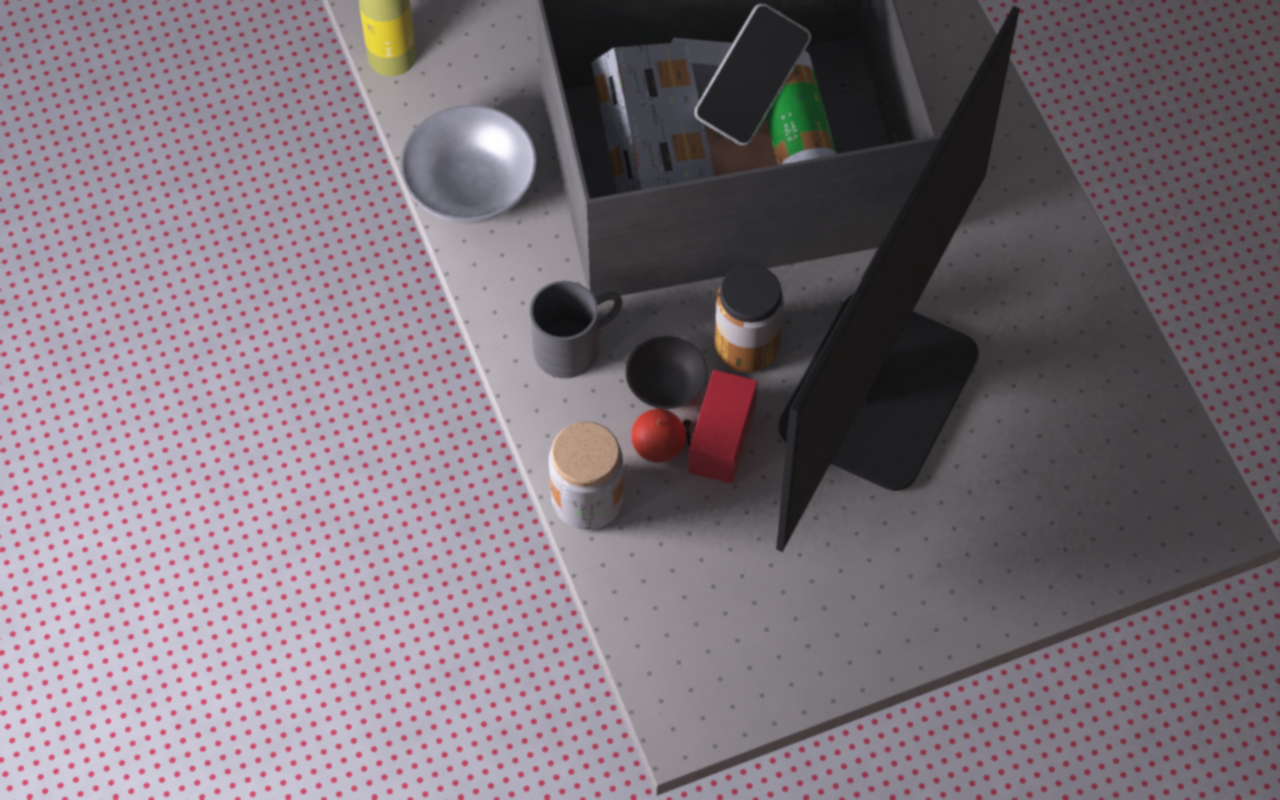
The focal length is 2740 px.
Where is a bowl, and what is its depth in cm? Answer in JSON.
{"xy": [666, 372], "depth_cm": 316.3}
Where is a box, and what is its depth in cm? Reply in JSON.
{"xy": [722, 426], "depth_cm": 306.3}
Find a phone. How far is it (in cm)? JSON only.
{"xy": [752, 74], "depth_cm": 312.1}
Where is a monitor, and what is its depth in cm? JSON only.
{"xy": [880, 338], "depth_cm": 296.4}
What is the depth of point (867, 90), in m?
3.342
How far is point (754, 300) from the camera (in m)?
3.060
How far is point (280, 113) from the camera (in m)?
4.222
